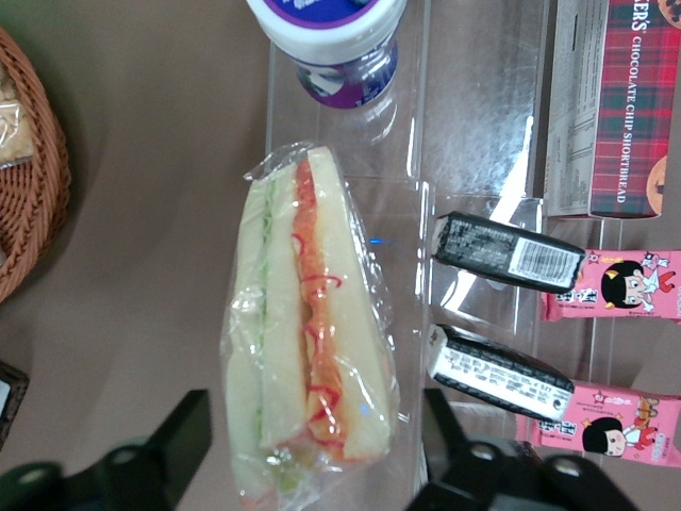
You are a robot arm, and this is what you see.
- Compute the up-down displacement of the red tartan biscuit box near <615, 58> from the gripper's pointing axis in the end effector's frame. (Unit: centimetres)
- 15.5 centimetres up
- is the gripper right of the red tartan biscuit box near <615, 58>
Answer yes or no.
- no
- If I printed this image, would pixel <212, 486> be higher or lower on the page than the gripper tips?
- lower
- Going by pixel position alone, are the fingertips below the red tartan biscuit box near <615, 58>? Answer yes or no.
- yes
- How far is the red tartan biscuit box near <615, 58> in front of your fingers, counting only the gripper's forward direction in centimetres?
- ~9.8 centimetres
